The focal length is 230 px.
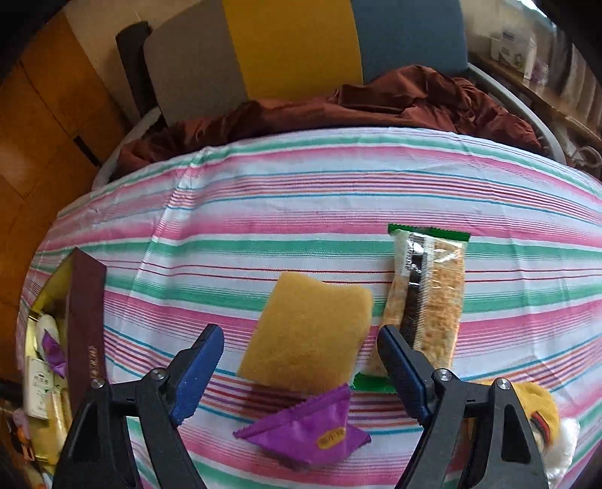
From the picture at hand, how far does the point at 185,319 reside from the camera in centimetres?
16.1

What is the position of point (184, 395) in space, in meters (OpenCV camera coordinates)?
(-0.041, 0.047, 0.065)

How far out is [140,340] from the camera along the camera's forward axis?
0.165 m

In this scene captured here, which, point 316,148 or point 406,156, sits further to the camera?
point 316,148

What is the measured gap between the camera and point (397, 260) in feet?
0.439

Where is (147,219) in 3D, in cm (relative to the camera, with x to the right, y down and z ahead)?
(-18.3, -5.2, 23.1)

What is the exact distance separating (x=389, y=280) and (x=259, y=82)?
0.739 m

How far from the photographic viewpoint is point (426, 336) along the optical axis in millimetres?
108

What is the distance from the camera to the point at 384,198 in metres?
0.179

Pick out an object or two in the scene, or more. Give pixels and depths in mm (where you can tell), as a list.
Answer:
- yellow rolled sock (538,410)
- yellow sponge (309,331): 109 mm
- open box (45,361)
- purple snack packet (305,425): 82 mm
- green-edged cracker bar (429,293): 117 mm

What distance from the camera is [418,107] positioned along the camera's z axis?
26.4cm

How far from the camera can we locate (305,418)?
0.083 meters

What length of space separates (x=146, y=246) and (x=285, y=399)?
204 mm

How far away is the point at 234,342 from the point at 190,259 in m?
0.087

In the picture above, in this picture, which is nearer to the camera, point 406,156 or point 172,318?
point 172,318

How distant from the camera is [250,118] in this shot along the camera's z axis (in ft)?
0.826

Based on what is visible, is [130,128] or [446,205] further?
[130,128]

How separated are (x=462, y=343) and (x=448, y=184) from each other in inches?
5.60
